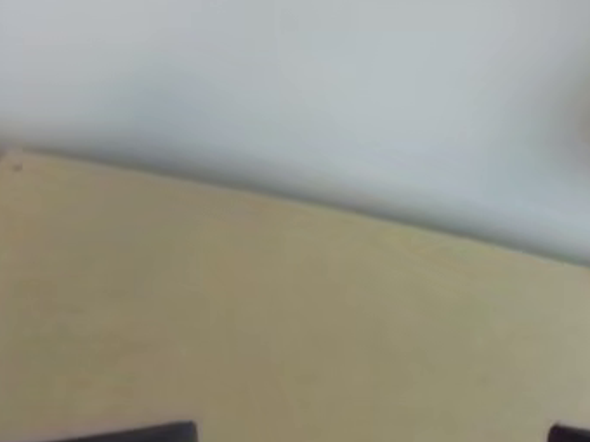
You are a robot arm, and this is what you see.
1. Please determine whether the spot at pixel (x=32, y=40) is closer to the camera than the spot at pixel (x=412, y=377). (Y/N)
N.
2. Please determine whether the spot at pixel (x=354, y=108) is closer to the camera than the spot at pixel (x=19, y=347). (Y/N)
N.
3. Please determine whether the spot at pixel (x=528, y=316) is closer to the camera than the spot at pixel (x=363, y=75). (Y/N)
Y.
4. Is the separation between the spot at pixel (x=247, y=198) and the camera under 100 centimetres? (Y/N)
Y.
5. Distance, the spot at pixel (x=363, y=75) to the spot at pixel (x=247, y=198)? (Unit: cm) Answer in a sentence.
The spot at pixel (x=363, y=75) and the spot at pixel (x=247, y=198) sit about 16.9 centimetres from each other.
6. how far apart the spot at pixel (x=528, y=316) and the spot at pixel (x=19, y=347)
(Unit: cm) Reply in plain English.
Straight-line distance, the spot at pixel (x=528, y=316) to the spot at pixel (x=19, y=347): 40.8 centimetres.
